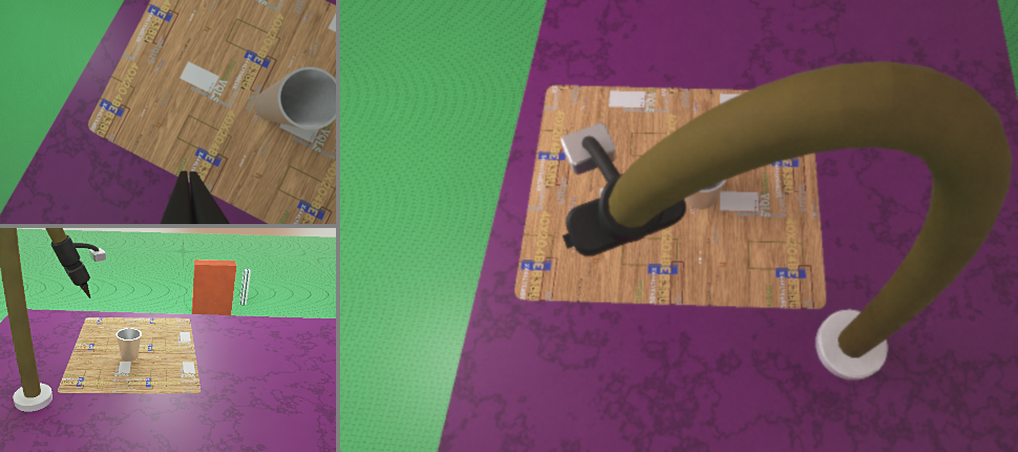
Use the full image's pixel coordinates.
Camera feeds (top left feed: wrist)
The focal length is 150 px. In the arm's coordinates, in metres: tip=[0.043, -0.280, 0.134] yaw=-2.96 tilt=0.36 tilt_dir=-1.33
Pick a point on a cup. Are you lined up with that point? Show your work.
Cup: at (301, 99)
Going straight down, the gripper lands at: (182, 143)
Offset right in the image ≈ 0.167 m
Offset up in the image ≈ 0.073 m
Image right, in the arm's axes = (cos(yaw), sin(yaw)) = (cos(-2.96), sin(-2.96)) = (-0.984, -0.181)
Image up, in the arm's axes = (-sin(yaw), cos(yaw)) = (0.181, -0.984)
Move = offset right × image right + offset up × image up = 0.167 × (-0.984, -0.181) + 0.073 × (0.181, -0.984) = (-0.151, -0.102) m
Goal = tip + move = (0.043, -0.280) + (-0.151, -0.102) = (-0.108, -0.382) m
Length of the move = √((-0.151)² + (-0.102)²) = 0.182 m
Lined up (within 0.02 m)? 0.182 ≥ 0.02, so no
